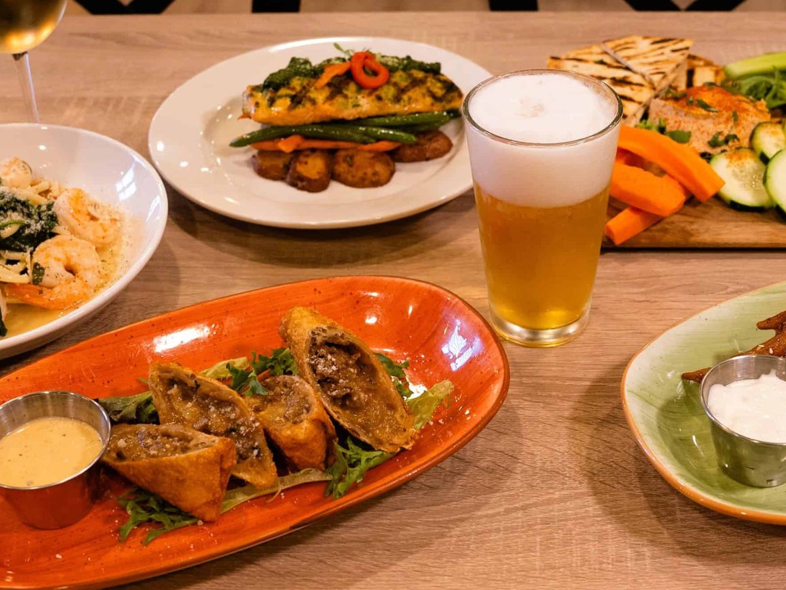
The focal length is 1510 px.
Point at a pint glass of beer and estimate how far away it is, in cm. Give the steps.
Pixel: (542, 197)
Edge pixels: (539, 344), (542, 71)
Apparent size = sqrt((542 - 539)**2 + (344 - 71)**2) = 273 px
Physical size ~ 14.9 cm
Depth = focal length * physical size / apparent size = 1510 * 14.9 / 273 = 82.4 cm
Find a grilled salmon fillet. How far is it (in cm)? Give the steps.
Pixel: (348, 97)
Edge pixels: (244, 106), (460, 91)
Apparent size = sqrt((460 - 244)**2 + (106 - 91)**2) = 217 px
Physical size ~ 14.9 cm
Depth = focal length * physical size / apparent size = 1510 * 14.9 / 217 = 103.7 cm
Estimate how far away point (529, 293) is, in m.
0.874
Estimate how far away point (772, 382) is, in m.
0.794
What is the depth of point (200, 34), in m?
1.215
